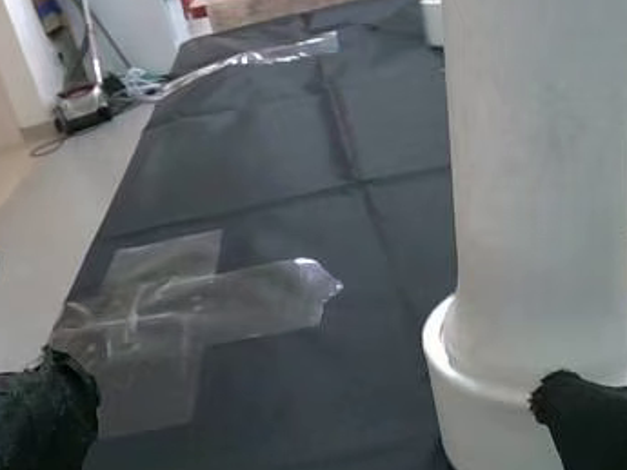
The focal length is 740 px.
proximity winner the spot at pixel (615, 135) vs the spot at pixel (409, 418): the spot at pixel (615, 135)
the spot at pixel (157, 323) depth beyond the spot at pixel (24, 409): 9 in
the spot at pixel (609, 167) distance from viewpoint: 6 in
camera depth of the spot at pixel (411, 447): 8 in
